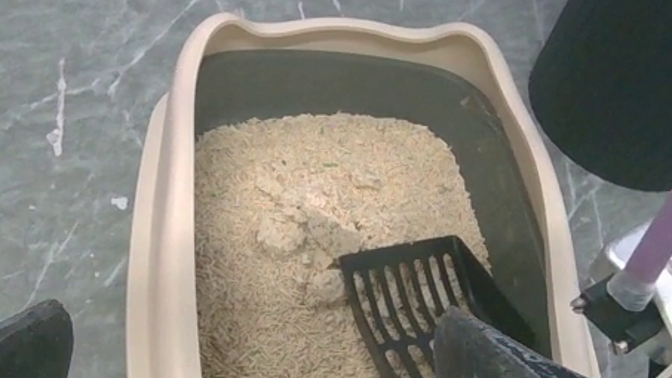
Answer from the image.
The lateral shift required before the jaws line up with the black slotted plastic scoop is 90 mm to the right.
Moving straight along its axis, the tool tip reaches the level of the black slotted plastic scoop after 157 mm.
